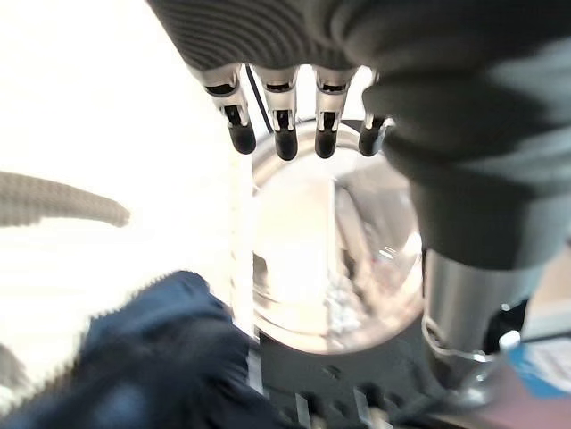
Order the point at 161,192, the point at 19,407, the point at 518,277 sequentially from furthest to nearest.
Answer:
the point at 161,192 → the point at 19,407 → the point at 518,277

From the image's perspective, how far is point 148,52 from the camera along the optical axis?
24.9cm

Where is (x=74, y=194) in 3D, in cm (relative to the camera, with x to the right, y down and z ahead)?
(-14.4, -2.4, 18.5)

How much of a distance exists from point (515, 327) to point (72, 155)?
9.58 inches

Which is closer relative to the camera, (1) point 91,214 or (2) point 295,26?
(2) point 295,26

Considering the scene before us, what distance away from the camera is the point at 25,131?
162 mm

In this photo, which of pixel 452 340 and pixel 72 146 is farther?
pixel 72 146

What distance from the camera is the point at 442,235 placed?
6.5 cm

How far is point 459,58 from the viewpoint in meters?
0.044

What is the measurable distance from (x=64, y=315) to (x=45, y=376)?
1.35 inches

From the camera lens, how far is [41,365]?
15.7 centimetres

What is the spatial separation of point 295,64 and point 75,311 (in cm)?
19.7

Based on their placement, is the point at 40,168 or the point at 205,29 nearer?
the point at 205,29

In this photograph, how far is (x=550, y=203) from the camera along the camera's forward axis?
0.051 meters

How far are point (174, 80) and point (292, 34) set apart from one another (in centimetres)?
26.0

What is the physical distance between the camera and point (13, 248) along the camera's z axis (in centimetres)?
15.3

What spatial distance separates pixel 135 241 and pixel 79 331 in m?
0.071

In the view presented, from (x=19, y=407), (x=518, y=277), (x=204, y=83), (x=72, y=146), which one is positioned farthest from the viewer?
(x=72, y=146)

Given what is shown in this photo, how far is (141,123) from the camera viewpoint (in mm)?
238

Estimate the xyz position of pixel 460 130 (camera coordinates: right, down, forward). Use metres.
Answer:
(0.030, -0.018, 0.050)

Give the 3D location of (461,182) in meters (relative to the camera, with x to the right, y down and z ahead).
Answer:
(0.034, -0.009, 0.055)

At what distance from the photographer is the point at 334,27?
5.7 cm

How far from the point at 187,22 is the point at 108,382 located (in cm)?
16.0
